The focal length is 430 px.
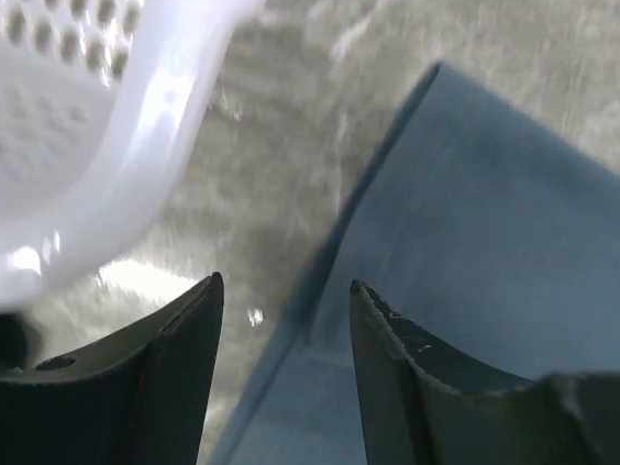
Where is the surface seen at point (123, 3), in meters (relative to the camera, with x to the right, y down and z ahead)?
(-0.068, -0.084, 0.156)

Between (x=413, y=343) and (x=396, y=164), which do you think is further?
(x=396, y=164)

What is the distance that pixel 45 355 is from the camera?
0.603 ft

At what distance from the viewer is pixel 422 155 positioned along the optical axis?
173mm

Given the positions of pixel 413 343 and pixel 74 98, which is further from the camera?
pixel 74 98

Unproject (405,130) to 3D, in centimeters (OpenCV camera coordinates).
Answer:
(3.8, -4.1, 17.2)

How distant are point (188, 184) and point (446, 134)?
105mm

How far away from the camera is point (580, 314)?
191 mm

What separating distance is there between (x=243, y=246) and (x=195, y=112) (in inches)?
4.36

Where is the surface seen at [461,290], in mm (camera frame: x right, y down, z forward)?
(65, 25, 185)

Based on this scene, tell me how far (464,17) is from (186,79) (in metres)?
0.140

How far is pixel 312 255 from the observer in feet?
0.599

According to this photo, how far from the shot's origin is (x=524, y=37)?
172mm

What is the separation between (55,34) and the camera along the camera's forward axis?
0.511 feet

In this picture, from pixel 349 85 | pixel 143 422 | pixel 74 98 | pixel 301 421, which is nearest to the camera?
pixel 143 422

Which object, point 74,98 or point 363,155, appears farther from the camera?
point 363,155

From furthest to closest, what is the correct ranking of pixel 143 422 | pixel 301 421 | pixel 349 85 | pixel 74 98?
pixel 301 421, pixel 349 85, pixel 74 98, pixel 143 422

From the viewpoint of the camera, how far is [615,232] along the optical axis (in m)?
0.185

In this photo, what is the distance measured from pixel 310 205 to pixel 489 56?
0.305 feet

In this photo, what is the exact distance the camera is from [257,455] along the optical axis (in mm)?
199

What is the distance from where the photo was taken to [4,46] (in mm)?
155

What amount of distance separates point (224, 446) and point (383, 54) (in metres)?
0.185

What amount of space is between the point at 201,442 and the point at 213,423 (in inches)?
0.46
